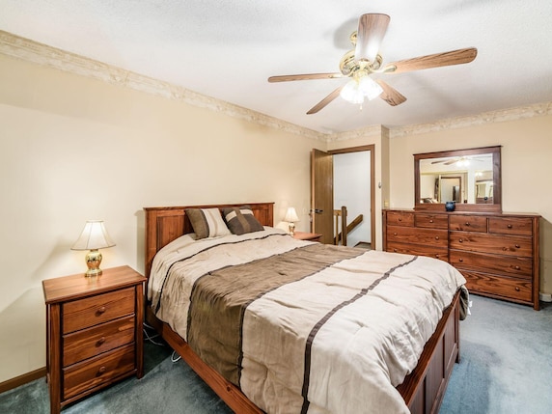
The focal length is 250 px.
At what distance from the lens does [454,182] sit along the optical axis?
3.65 m

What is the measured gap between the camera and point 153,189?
2.57 metres

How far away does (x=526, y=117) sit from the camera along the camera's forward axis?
314cm

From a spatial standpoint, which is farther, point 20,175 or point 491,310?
point 491,310

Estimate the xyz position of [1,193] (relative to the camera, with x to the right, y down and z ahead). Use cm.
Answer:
(-190, -9, 184)

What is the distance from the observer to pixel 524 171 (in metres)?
3.18

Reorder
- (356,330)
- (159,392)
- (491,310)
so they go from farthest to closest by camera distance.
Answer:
1. (491,310)
2. (159,392)
3. (356,330)

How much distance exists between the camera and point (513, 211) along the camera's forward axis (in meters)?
3.27

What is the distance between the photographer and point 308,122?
154 inches

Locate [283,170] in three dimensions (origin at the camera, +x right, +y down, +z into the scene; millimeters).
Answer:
(118, -564, 3910)

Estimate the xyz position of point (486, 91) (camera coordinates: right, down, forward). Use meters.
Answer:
(2.28, -1.25, 2.66)

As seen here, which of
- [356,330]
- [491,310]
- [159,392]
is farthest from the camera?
[491,310]

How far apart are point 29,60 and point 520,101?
488cm

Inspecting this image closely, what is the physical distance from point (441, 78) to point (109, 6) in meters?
2.75

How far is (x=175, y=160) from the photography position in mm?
2714

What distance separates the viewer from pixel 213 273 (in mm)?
1786

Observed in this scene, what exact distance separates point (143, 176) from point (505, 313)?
410 centimetres

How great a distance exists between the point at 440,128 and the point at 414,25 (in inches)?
104

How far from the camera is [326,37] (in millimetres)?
1812

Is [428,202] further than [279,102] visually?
Yes

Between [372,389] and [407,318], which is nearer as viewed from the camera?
[372,389]

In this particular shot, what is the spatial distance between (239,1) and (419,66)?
3.90 ft

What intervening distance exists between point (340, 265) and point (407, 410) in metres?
1.10
